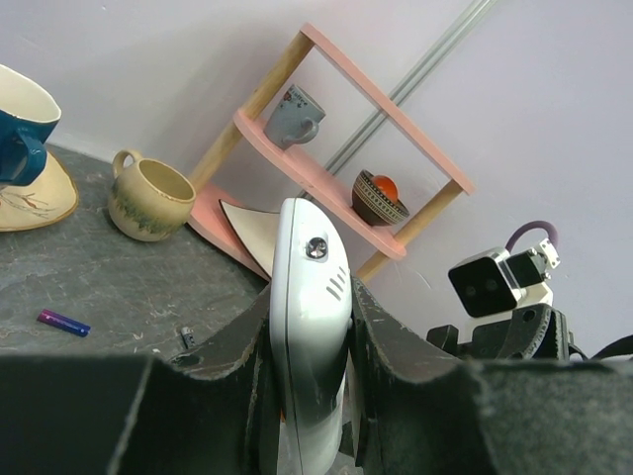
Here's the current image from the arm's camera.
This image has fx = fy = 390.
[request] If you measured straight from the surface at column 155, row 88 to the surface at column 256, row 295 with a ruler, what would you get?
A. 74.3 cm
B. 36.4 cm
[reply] B. 36.4 cm
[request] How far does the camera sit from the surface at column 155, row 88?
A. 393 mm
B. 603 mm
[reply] B. 603 mm
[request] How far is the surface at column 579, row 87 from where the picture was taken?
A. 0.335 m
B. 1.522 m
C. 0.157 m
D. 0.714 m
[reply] D. 0.714 m
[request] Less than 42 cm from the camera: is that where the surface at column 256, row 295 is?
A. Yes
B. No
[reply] B. No
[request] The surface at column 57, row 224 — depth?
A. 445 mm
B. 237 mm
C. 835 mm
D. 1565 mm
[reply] A. 445 mm
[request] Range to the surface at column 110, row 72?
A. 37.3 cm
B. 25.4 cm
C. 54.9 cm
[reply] C. 54.9 cm
